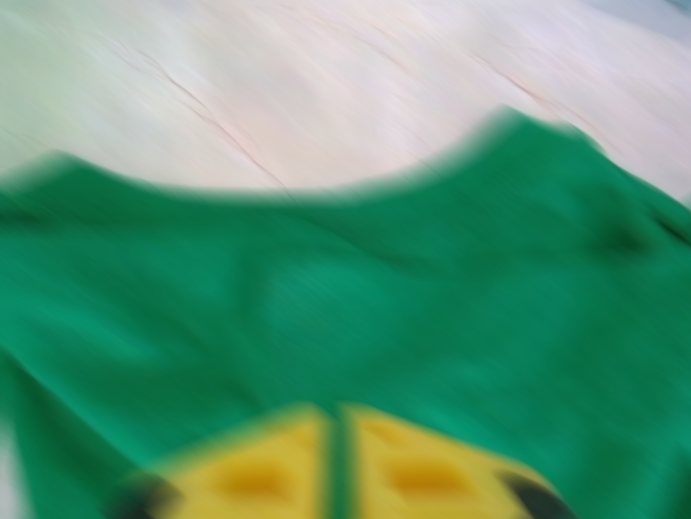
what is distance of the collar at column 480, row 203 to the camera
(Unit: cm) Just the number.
16.6

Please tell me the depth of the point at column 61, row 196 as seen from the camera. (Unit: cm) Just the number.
14.9

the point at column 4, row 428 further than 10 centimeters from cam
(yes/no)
yes

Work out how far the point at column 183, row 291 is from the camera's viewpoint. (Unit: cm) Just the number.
14.6

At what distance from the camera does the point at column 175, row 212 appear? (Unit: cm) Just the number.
15.4

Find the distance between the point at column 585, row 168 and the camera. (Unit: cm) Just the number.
16.4

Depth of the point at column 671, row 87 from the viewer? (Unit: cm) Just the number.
18.7

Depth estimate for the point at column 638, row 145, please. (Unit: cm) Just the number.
18.3

